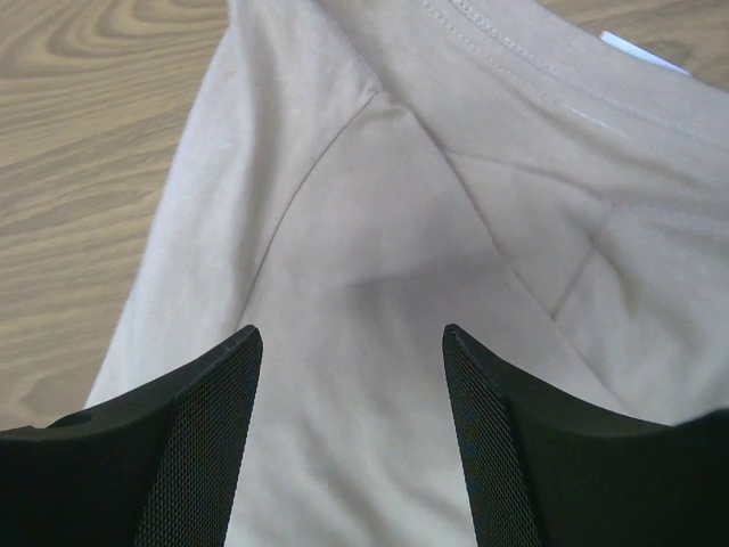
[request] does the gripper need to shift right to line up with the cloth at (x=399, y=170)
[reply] Yes
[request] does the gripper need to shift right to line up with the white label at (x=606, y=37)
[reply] Yes
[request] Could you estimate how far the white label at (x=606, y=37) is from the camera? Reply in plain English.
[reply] Roughly 14.6 cm from the viewpoint.
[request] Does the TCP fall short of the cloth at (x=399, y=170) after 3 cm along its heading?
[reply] Yes
